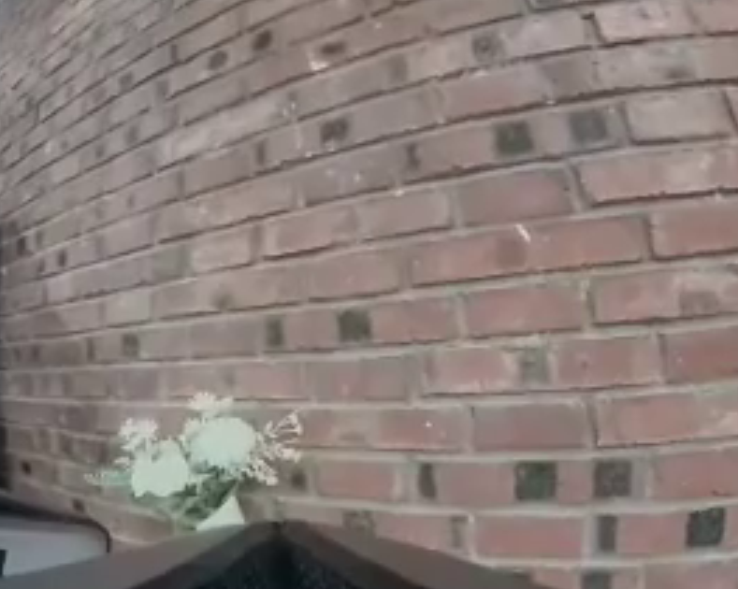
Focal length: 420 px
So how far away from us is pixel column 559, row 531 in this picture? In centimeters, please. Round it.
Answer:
39 centimeters.
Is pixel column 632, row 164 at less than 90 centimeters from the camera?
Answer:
Yes.
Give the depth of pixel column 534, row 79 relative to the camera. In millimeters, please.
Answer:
438 millimeters.
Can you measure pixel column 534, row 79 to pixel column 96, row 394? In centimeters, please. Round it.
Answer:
76 centimeters.
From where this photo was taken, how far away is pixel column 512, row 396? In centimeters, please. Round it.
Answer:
42 centimeters.
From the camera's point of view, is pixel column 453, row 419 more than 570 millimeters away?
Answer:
No.
